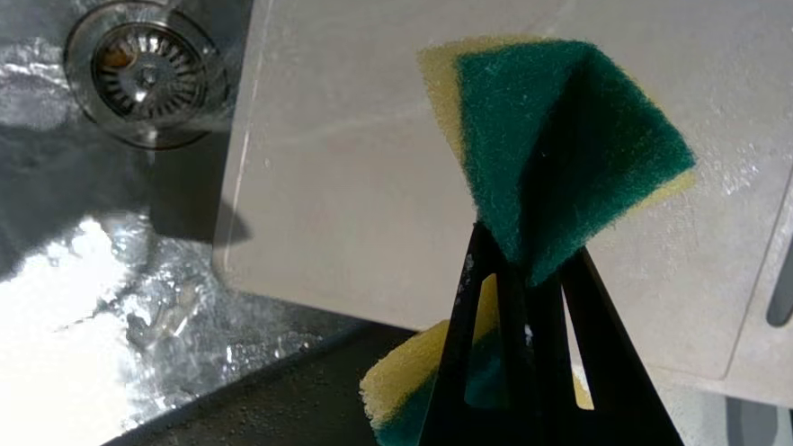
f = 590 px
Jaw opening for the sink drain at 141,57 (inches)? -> 4.5 inches
